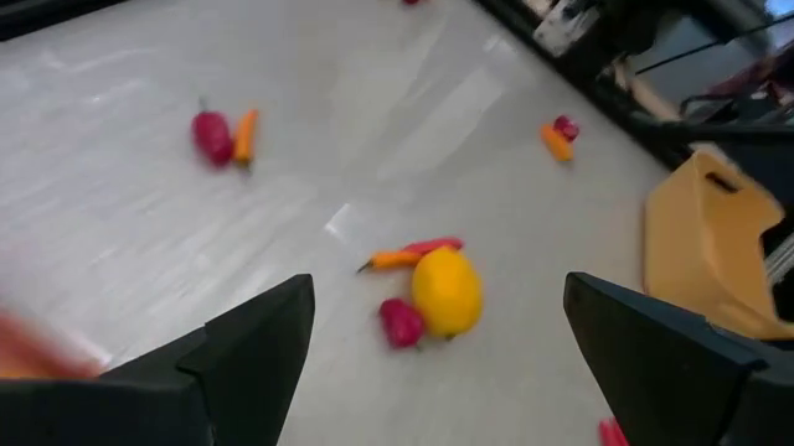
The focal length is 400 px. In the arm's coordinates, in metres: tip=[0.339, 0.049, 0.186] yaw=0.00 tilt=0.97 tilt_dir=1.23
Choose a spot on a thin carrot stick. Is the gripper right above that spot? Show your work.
Thin carrot stick: at (395, 262)
Where the gripper would land: (288, 393)
Error right in the image ≈ 0.066 m
Error up in the image ≈ 0.100 m
Image right, in the arm's axes = (cos(yaw), sin(yaw)) = (cos(0.00), sin(0.00)) = (1.000, 0.000)
Image up, in the arm's axes = (-sin(yaw), cos(yaw)) = (0.000, 1.000)
Move = error right · image right + error up · image up = 0.066 · (1.000, 0.000) + 0.100 · (0.000, 1.000) = (0.066, 0.100) m
Goal = tip + move = (0.339, 0.049) + (0.066, 0.100) = (0.405, 0.149) m
Length of the move = √(0.066² + 0.100²) = 0.120 m
Lined up (within 0.02 m)? 0.120 ≥ 0.02, so no
